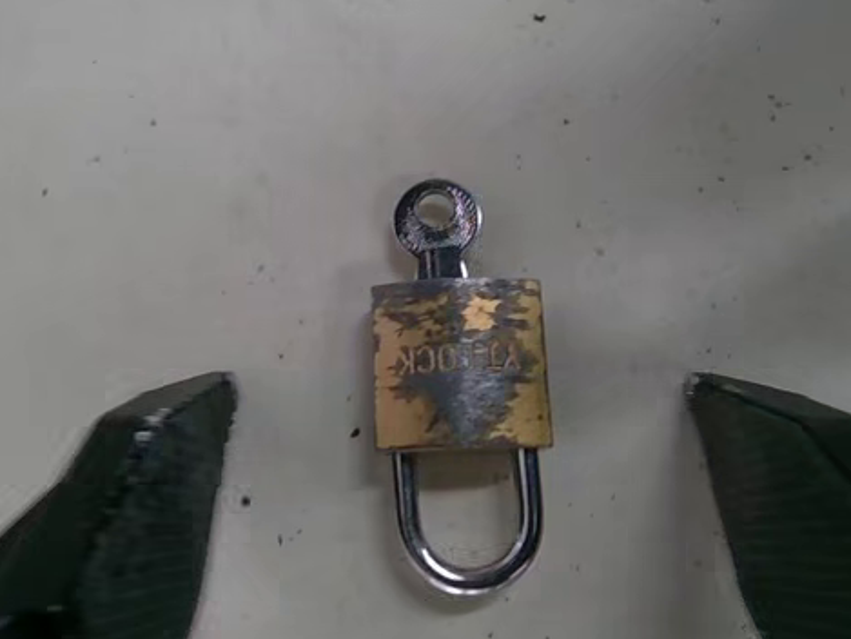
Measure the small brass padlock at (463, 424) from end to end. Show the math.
Real span ≈ 5.8 cm
Edges: (455, 183), (469, 595)
Apparent span = √((469 − 455)² + (595 − 183)²) = 412 px
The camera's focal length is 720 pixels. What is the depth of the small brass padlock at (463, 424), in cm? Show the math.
Distance = focal length × real span ÷ apparent span = 720 × 5.8 ÷ 412 = 10.1 cm
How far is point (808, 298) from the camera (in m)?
0.104
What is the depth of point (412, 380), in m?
0.095
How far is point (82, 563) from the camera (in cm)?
6.3
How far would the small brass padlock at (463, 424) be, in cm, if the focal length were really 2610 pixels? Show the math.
Distance = focal length × real span ÷ apparent span = 2610 × 5.8 ÷ 412 = 36.7 cm
